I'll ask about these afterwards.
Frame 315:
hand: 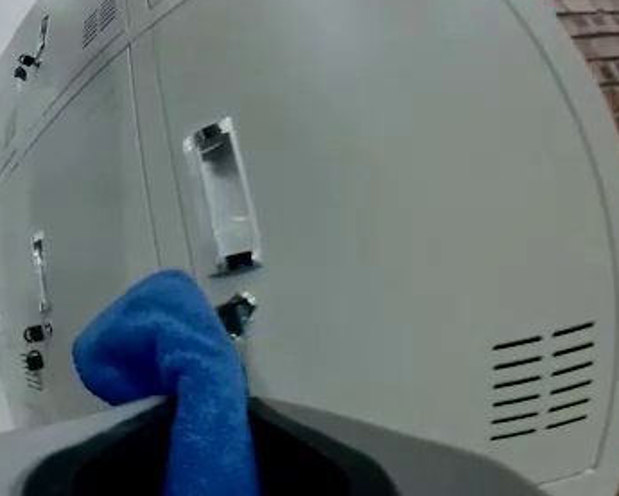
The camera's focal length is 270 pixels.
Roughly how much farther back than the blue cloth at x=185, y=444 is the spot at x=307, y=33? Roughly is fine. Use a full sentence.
The distance from the camera to the spot at x=307, y=33 minus the distance to the blue cloth at x=185, y=444 comes out to 99 mm.
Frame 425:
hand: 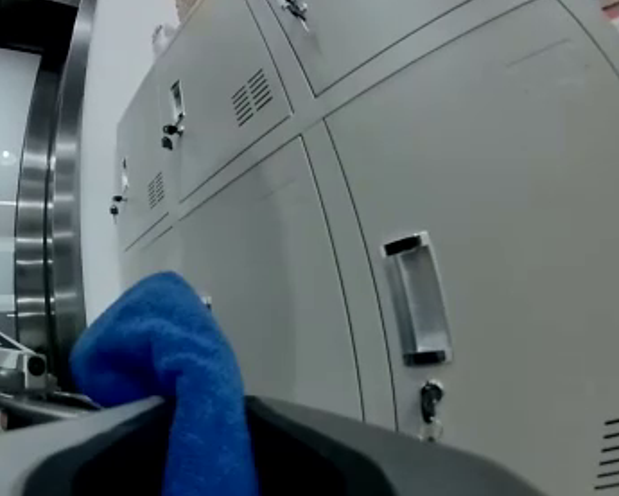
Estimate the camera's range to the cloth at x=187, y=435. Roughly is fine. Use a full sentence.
The cloth at x=187, y=435 has a depth from the camera of 71 mm.
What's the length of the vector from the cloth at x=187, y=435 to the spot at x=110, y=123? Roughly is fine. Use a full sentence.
Between the cloth at x=187, y=435 and the spot at x=110, y=123, the distance is 970 mm.
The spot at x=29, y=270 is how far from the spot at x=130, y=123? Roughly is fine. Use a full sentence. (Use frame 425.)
The distance separating the spot at x=130, y=123 and the spot at x=29, y=270 is roughly 546 mm.
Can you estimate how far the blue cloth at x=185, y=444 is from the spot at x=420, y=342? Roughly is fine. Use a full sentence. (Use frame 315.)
As the crow flies, the spot at x=420, y=342 to the blue cloth at x=185, y=444 is 134 mm.
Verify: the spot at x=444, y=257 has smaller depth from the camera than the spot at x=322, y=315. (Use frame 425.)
Yes.
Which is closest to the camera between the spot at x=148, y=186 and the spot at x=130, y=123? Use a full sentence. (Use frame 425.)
Looking at the spot at x=148, y=186 and the spot at x=130, y=123, what sits nearer the lens is the spot at x=148, y=186.
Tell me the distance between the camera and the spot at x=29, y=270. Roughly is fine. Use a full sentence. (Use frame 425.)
From the lens, the spot at x=29, y=270 is about 510 mm away.
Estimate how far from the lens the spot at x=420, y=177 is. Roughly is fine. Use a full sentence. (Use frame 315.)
From where the picture was taken, the spot at x=420, y=177 is about 156 mm away.
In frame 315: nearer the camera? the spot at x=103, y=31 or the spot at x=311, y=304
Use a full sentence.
From the camera's viewpoint, the closer of the spot at x=103, y=31 and the spot at x=311, y=304 is the spot at x=311, y=304.
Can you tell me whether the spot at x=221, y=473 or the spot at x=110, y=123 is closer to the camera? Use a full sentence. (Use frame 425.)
Measured from the camera, the closer of the spot at x=221, y=473 and the spot at x=110, y=123 is the spot at x=221, y=473.
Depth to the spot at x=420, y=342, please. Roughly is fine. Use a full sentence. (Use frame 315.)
Judging by eye, the spot at x=420, y=342 is 155 mm from the camera.
